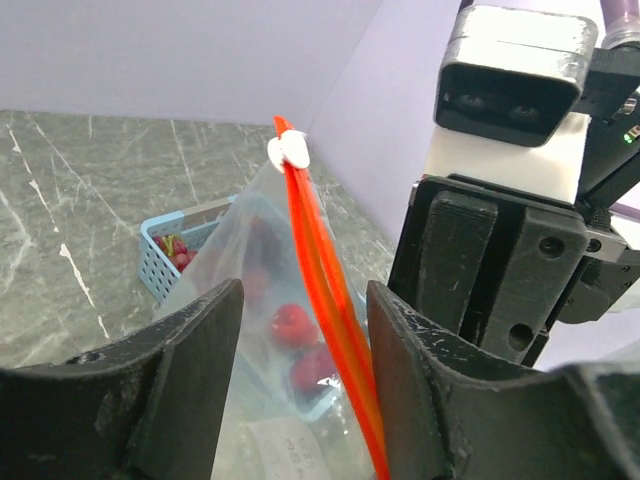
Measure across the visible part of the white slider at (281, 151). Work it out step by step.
Actual size ≈ 1.5 cm
Edges: (268, 154), (306, 147)
Apparent size = √((306 − 268)² + (154 − 147)²) = 39 px
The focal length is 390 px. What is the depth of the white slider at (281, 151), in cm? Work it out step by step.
Distance from the camera = focal length × actual size / apparent size = 390 × 1.5 / 39 = 15.0 cm
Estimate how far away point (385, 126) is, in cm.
88.6
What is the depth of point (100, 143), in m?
0.631
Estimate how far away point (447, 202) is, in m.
0.139
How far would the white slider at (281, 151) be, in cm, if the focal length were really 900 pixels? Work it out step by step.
Distance from the camera = focal length × actual size / apparent size = 900 × 1.5 / 39 = 34.6 cm
